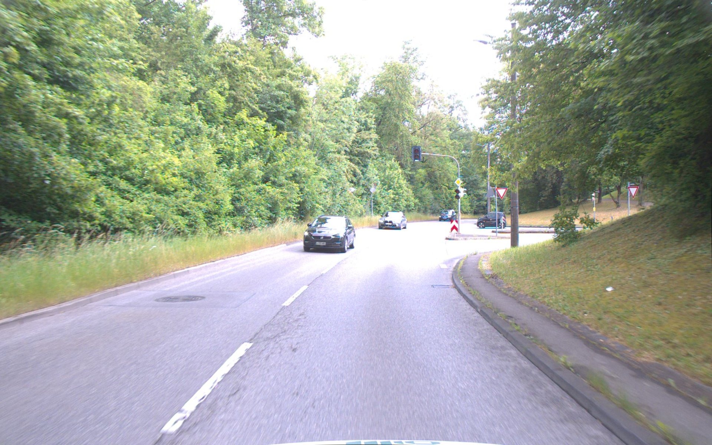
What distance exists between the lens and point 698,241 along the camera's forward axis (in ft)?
32.6

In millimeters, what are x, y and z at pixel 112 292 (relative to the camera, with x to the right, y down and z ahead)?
(-4567, 1290, 10958)

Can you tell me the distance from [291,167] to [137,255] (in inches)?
801

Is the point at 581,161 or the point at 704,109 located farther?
the point at 581,161

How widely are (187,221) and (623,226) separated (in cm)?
1244

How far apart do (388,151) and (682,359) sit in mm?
74535

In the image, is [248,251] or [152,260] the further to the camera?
[248,251]

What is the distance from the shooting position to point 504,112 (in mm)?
18286

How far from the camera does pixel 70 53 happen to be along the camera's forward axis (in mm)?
10745

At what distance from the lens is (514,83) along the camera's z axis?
17415 mm

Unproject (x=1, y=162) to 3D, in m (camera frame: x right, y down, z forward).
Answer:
(-7.24, -1.08, 12.02)

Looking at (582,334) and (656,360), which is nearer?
(656,360)

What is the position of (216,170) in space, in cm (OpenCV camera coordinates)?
(-502, -160, 2062)

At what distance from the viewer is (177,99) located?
23002 millimetres

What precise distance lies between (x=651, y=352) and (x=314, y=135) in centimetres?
3883

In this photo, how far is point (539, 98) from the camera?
1629cm

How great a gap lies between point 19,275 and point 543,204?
74699 millimetres

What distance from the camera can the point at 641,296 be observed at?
866cm

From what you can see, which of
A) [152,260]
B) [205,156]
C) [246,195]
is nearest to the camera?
[152,260]

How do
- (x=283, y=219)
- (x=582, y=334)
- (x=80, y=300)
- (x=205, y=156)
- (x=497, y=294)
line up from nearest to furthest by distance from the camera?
(x=582, y=334) < (x=80, y=300) < (x=497, y=294) < (x=205, y=156) < (x=283, y=219)

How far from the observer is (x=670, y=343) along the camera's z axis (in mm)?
6368

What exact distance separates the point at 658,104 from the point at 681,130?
75 centimetres

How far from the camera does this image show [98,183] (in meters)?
15.5
